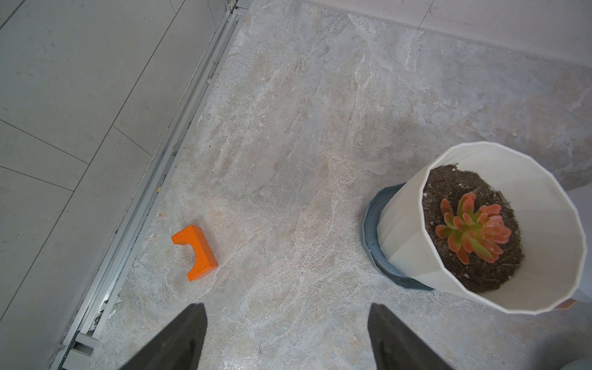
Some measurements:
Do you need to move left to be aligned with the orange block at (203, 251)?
Yes
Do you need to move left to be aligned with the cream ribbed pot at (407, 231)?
No
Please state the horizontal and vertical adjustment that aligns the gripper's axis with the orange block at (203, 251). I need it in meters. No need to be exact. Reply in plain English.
To center the orange block at (203, 251) on the tool axis, the gripper moves 0.11 meters left and 0.09 meters down.
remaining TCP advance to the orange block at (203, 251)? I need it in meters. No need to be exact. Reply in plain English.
Measured along the approach axis, the fingertips are short of the orange block at (203, 251) by 0.14 meters.
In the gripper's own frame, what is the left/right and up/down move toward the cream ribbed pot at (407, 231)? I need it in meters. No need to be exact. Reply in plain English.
The sideways and vertical offset from the gripper's axis to the cream ribbed pot at (407, 231) is 0.11 meters right and 0.03 meters down.
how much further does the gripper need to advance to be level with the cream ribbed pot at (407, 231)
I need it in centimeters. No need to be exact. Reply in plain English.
Only counting the approach direction, the cream ribbed pot at (407, 231) is forward of the fingertip plane by 10 centimeters.
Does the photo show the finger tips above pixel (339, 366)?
Yes.
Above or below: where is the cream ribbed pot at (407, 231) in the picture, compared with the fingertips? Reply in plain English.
In the picture, the cream ribbed pot at (407, 231) is above the fingertips.
